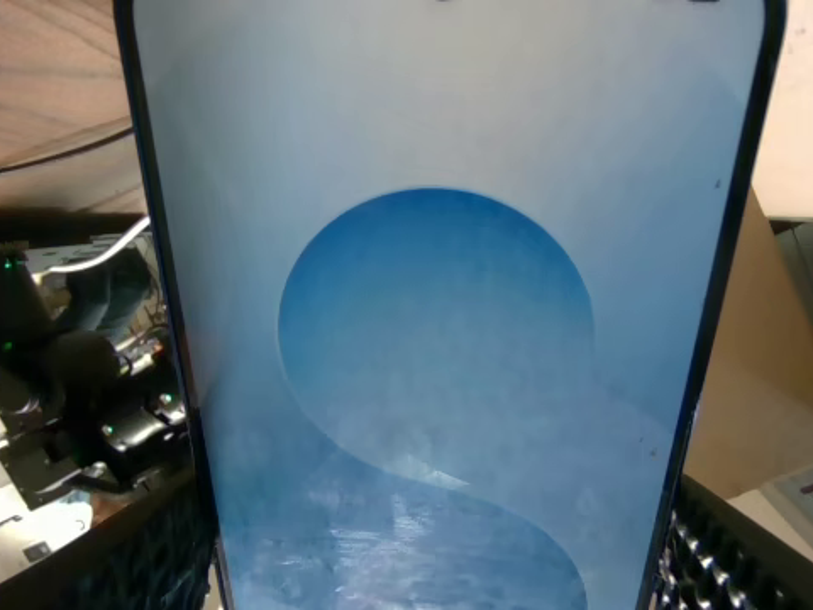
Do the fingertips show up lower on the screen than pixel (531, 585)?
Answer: no
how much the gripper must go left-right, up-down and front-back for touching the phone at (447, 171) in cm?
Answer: right: 0.2 / up: 5.7 / back: 0.1
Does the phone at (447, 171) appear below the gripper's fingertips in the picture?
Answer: no
